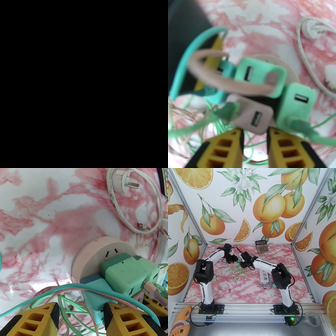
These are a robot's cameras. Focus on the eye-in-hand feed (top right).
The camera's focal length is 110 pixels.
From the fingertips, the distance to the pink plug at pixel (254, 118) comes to two centimetres.
